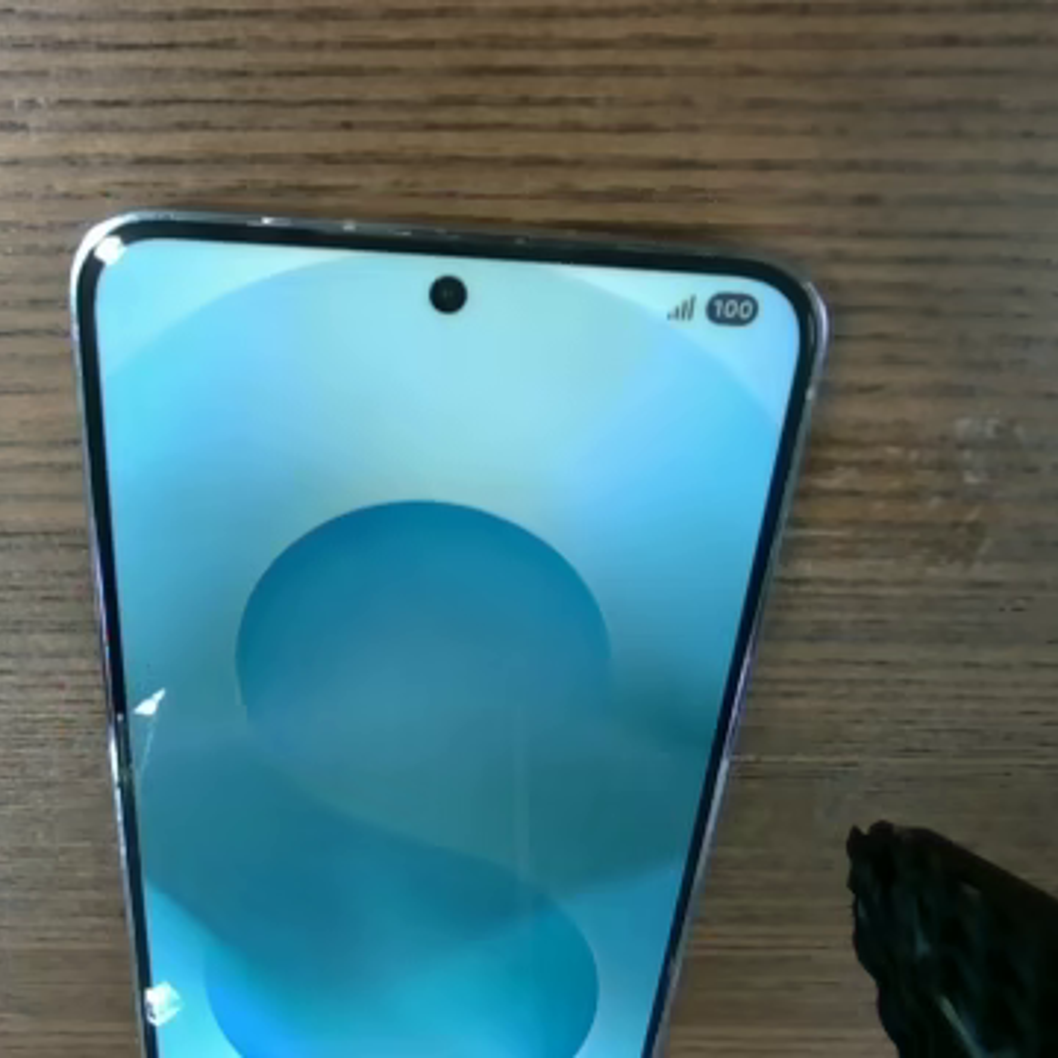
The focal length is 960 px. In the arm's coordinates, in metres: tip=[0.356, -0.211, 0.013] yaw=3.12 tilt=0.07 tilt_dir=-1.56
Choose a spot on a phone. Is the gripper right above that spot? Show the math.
Phone: pixel (436, 648)
Where the gripper would land: (429, 768)
Offset right in the image ~ 0.001 m
Offset up in the image ~ 0.016 m
Image right, in the arm's axes = (cos(yaw), sin(yaw)) = (cos(3.12), sin(3.12)) = (-1.000, 0.022)
Image up, in the arm's axes = (-sin(yaw), cos(yaw)) = (-0.022, -1.000)
Move = offset right * image right + offset up * image up = 0.001 * (-1.000, 0.022) + 0.016 * (-0.022, -1.000) = (-0.001, -0.016) m
Target = tip + move = (0.356, -0.211) + (-0.001, -0.016) = (0.355, -0.227) m
Length of the move = sqrt((-0.001)**2 + (-0.016)**2) = 0.016 m
Lined up (within 0.02 m)? 0.016 < 0.02, so yes
